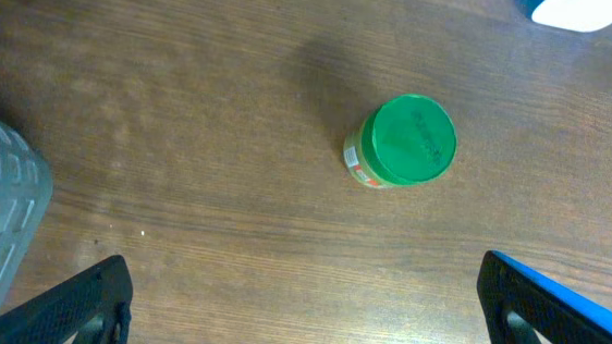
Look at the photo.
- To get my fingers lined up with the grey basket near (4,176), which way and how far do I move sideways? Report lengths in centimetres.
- 18.1 cm left.
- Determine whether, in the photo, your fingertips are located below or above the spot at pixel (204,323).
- Above.
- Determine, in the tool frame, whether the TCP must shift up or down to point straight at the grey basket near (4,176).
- Down.
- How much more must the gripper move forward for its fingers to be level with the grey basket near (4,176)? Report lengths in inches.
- 4.3 in.
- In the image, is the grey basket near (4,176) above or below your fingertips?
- Above.
